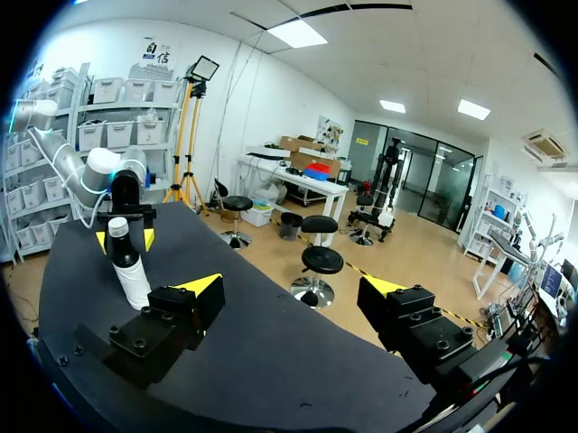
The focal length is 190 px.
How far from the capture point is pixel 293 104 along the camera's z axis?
316.5 cm

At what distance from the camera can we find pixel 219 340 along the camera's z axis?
275 mm

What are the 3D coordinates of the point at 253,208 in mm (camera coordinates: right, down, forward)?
(-519, -51, 2447)

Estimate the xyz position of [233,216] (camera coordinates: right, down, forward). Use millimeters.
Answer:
(-770, 43, 2376)

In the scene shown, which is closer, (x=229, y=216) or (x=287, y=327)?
(x=287, y=327)

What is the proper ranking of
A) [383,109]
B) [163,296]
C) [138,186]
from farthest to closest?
[383,109] > [138,186] > [163,296]

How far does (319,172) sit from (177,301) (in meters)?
2.143

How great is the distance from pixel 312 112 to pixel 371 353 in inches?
163.04

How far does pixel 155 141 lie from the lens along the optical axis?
4.505 feet

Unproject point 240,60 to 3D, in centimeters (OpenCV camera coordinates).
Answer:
(-76.6, -222.1, 204.5)

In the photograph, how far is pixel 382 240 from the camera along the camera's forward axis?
9.090ft

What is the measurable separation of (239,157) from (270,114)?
1.019 metres

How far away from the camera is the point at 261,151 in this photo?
2.340m

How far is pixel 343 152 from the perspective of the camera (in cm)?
531.6

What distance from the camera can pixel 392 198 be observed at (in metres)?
2.907

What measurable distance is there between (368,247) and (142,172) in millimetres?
2636

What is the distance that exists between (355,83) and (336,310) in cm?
373.9

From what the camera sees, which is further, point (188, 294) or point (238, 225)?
point (238, 225)

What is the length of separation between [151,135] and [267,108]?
6.627 ft

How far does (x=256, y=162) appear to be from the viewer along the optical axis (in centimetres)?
238.0

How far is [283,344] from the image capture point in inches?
11.73

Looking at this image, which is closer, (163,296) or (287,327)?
(163,296)

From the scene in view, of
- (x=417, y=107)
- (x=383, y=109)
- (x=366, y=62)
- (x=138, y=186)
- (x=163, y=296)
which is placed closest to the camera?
(x=163, y=296)
